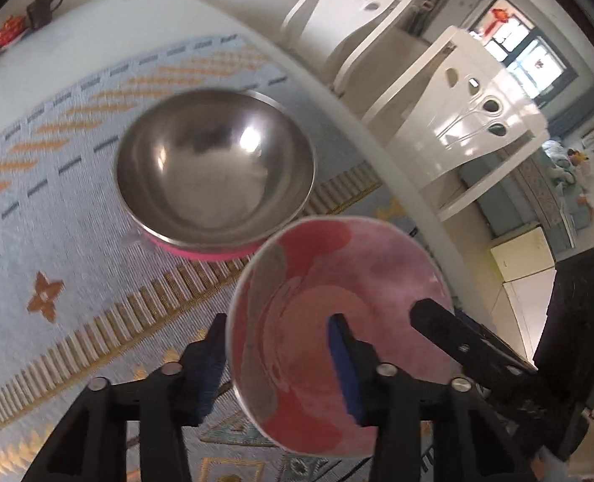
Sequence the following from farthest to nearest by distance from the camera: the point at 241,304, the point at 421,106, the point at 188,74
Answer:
the point at 421,106, the point at 188,74, the point at 241,304

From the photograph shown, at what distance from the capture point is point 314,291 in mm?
174

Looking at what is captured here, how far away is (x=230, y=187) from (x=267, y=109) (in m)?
0.058

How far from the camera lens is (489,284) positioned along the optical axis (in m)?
1.304

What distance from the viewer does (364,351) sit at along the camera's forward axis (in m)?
0.086

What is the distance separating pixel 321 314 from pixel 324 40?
36.19 inches

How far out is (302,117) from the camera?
0.248m

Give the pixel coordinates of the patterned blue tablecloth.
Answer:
(30, 234)

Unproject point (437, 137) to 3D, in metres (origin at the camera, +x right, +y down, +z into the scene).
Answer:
(0.359, -0.264, 0.550)

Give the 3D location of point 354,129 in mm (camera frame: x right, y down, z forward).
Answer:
(65, -125, 267)

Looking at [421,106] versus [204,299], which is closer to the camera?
[204,299]

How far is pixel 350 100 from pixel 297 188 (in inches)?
33.26

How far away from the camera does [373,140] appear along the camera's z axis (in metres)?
0.272

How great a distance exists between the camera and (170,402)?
5.7 centimetres

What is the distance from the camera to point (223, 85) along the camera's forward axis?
0.769ft

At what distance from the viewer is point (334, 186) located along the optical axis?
226 millimetres

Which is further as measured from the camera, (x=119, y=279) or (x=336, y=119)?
(x=336, y=119)

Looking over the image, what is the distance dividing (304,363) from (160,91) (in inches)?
11.19
